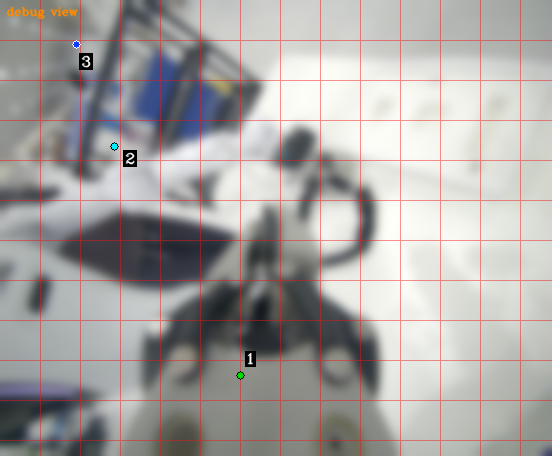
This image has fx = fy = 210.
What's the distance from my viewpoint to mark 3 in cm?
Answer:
around 419.0 cm
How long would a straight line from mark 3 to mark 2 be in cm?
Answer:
around 305.9 cm
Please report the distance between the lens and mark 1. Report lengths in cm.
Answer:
around 5.6 cm
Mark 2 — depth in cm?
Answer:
around 378.5 cm
